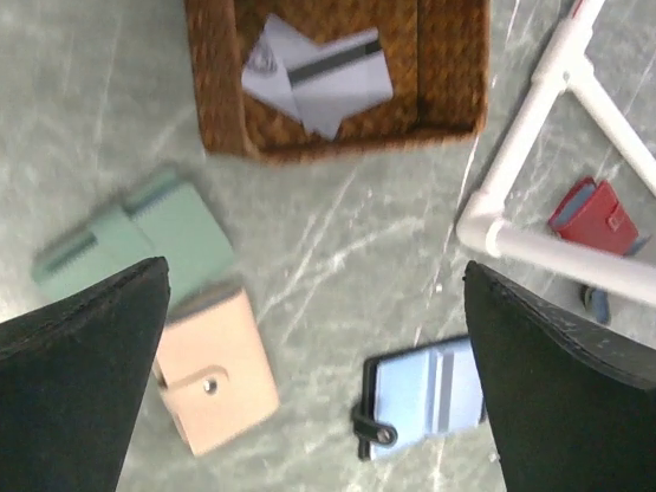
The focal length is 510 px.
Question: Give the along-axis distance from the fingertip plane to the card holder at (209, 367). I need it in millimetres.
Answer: 59

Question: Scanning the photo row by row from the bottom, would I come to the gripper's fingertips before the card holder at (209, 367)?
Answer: no

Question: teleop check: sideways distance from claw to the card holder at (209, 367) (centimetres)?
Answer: left by 8.2

